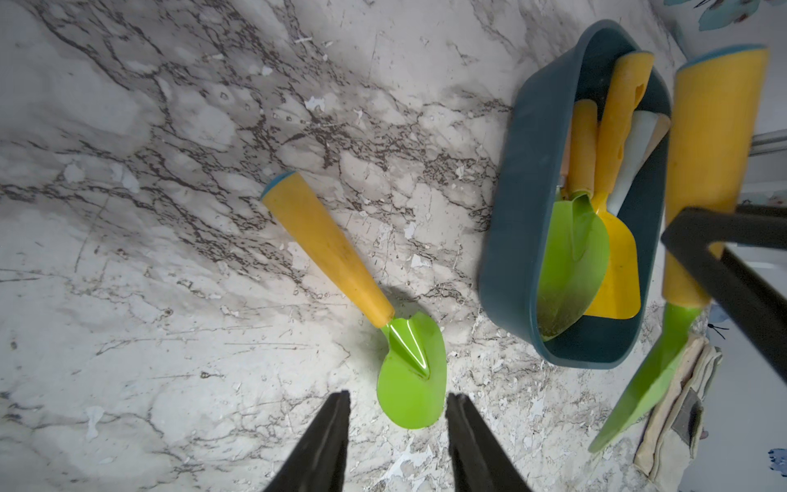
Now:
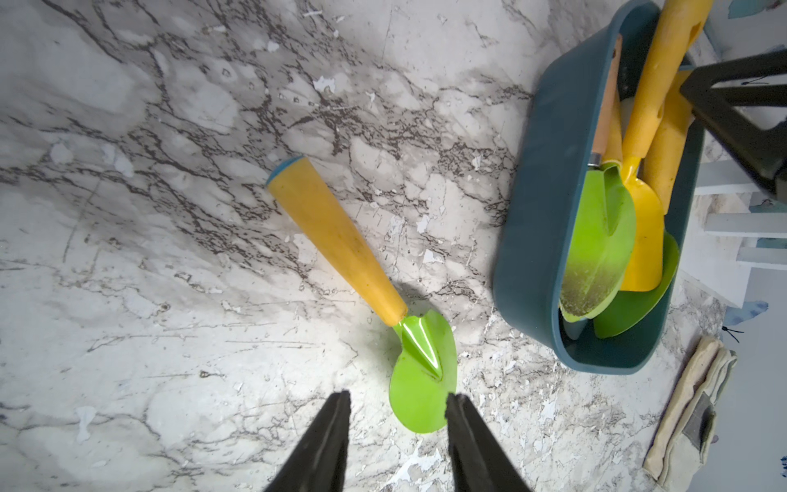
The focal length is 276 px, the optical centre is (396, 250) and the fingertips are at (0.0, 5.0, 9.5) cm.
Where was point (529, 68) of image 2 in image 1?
[508, 83]
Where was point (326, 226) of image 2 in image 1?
[316, 236]
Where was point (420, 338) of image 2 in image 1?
[407, 338]
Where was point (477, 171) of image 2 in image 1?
[461, 180]
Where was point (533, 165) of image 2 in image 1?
[513, 173]
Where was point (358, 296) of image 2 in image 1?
[349, 299]
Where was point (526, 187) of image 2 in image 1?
[506, 195]
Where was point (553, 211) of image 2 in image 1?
[530, 217]
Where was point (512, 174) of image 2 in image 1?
[494, 182]
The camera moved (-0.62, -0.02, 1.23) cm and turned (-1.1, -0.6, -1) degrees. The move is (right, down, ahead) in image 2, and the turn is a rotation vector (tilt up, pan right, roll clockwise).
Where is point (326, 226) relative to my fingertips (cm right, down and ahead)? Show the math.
In image 1: (316, 236)
Lens distortion: small
With the camera's turn undone = (316, 236) rotated by (1.1, 0.6, 1) degrees = (319, 229)
Shift in x = 319 - 326 = -7 px, too small to triangulate
Depth ≈ 14.2 cm
Right of the camera = (x - centre x) * depth / focal length = (326 - 396) * 14.2 / 276 = -3.6 cm
Down from the camera = (y - centre y) * depth / focal length = (226 - 250) * 14.2 / 276 = -1.2 cm
Offset = (right, down, depth) - fingertips = (-3.6, -1.2, 14.2) - (0.0, 5.0, 9.5) = (-3.6, -6.2, 4.7) cm
Would closing now pinch that exact spot? no
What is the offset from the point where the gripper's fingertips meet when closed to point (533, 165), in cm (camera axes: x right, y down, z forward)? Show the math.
In image 1: (513, 173)
Lens distortion: small
With the camera's turn undone = (513, 173) rotated by (1.1, 0.6, 1) degrees = (518, 169)
Shift in x = 518 - 533 = -15 px
Pixels from centre = 518 - 396 = 122 px
Depth = (focal length * move right - pixels from centre * move ahead) / shift = (276 * (-0.62) - 122 * 1.23) / (-15) = (-171.12 - 150.06) / (-15) = -321.18 / (-15) = 21.4 cm
Right of the camera ≈ 10.6 cm
Down from the camera ≈ -6.2 cm
Offset = (right, down, depth) - fingertips = (10.6, -6.2, 21.4) - (0.0, 5.0, 9.5) = (10.6, -11.2, 11.9) cm
Would closing now pinch that exact spot? no
